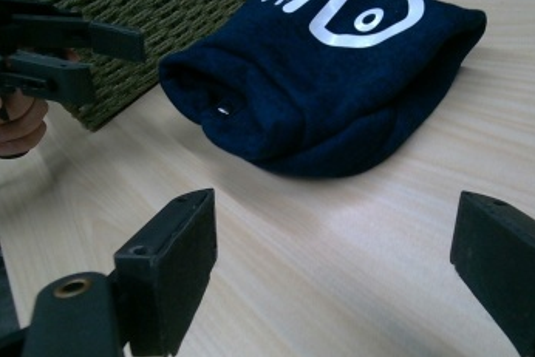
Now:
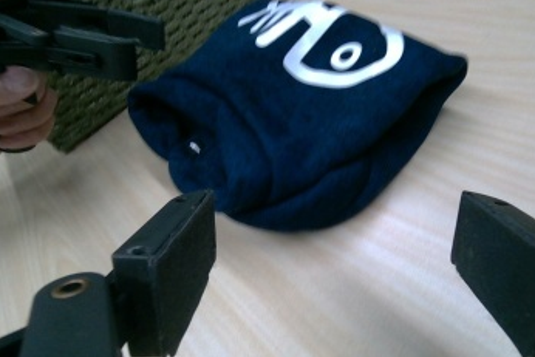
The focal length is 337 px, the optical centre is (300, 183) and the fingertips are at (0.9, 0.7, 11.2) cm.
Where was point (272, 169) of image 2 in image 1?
[305, 115]
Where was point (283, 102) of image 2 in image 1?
[309, 64]
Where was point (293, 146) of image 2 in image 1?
[322, 96]
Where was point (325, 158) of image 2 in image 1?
[354, 105]
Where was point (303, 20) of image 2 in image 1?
out of view
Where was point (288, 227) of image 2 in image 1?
[319, 172]
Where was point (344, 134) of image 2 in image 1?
[371, 84]
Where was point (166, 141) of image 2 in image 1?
[197, 105]
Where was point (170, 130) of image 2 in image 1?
[201, 96]
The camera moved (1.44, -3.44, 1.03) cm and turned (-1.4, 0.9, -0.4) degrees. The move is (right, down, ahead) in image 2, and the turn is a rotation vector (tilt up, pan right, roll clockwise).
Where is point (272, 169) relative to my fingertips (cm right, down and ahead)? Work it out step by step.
Same point in image 1: (305, 115)
Lens distortion: small
Corrected for the turn = (305, 115) rotated by (1.4, -0.9, 0.4) degrees = (300, 106)
Parallax in y = 106 − 169 = -63 px
Pixels from centre = 106 − 183 = -77 px
Depth = (focal length × move down − pixels from centre × move ahead) ÷ parallax = (337 × (-3.44) − (-77) × 1.03) ÷ (-63) = (-1159.28 − (-79.31)) ÷ (-63) = -1079.97 ÷ (-63) = 17.1 cm
Right of the camera = (x − centre x) × depth ÷ focal length = (272 − 300) × 17.1 ÷ 337 = -1.4 cm
Down from the camera = (y − centre y) × depth ÷ focal length = (169 − 183) × 17.1 ÷ 337 = -0.7 cm
Offset = (right, down, depth) − fingertips = (-1.4, -0.7, 17.1) − (0.9, 0.7, 11.2) = (-2.3, -1.4, 5.9) cm
Is that point where the fingertips would close? no
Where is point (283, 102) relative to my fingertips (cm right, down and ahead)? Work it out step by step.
Same point in image 1: (309, 64)
Lens distortion: small
Corrected for the turn = (309, 64) rotated by (1.4, -0.9, 0.4) degrees = (305, 55)
Parallax in y = 55 − 102 = -47 px
Pixels from centre = 55 − 183 = -128 px
Depth = (focal length × move down − pixels from centre × move ahead) ÷ parallax = (337 × (-3.44) − (-128) × 1.03) ÷ (-47) = (-1159.28 − (-131.84)) ÷ (-47) = -1027.44 ÷ (-47) = 21.9 cm
Right of the camera = (x − centre x) × depth ÷ focal length = (283 − 300) × 21.9 ÷ 337 = -1.1 cm
Down from the camera = (y − centre y) × depth ÷ focal length = (102 − 183) × 21.9 ÷ 337 = -5.3 cm
Offset = (right, down, depth) − fingertips = (-1.1, -5.3, 21.9) − (0.9, 0.7, 11.2) = (-2.0, -6.0, 10.7) cm
Is that point where the fingertips would close? no
